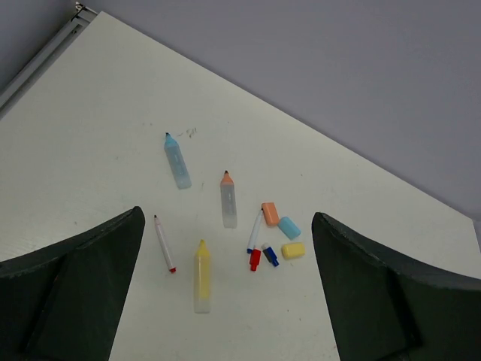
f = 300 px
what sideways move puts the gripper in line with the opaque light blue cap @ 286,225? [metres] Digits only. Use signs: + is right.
0.088

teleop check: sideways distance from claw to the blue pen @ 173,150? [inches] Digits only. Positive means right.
-4.3

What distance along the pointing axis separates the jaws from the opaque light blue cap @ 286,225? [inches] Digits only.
7.8

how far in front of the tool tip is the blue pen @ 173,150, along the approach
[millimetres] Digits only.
277

